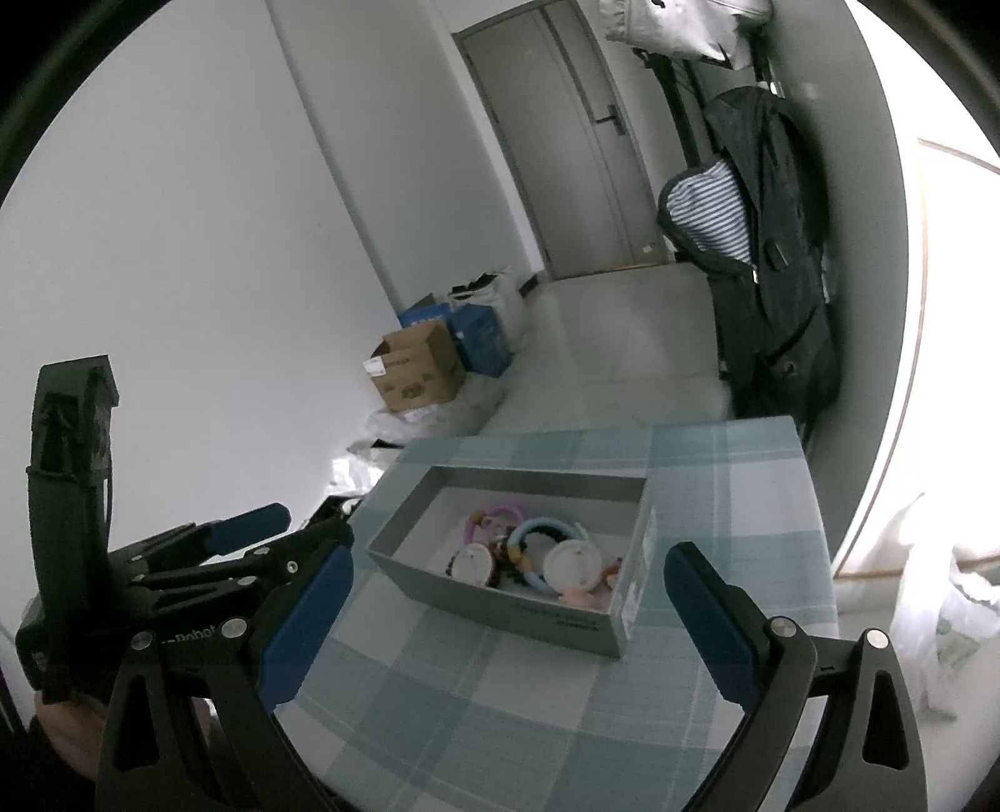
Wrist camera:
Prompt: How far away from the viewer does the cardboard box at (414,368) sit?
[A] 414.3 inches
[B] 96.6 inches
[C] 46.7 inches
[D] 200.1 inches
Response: [C] 46.7 inches

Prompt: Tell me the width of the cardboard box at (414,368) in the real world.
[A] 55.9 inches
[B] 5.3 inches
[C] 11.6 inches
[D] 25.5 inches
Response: [C] 11.6 inches

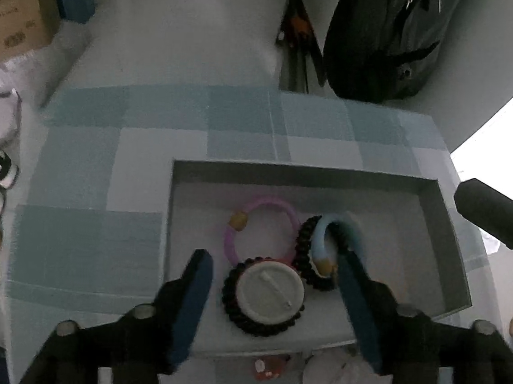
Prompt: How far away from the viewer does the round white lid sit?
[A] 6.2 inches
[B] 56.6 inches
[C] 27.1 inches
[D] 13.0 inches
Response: [A] 6.2 inches

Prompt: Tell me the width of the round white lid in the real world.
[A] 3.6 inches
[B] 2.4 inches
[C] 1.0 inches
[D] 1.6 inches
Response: [D] 1.6 inches

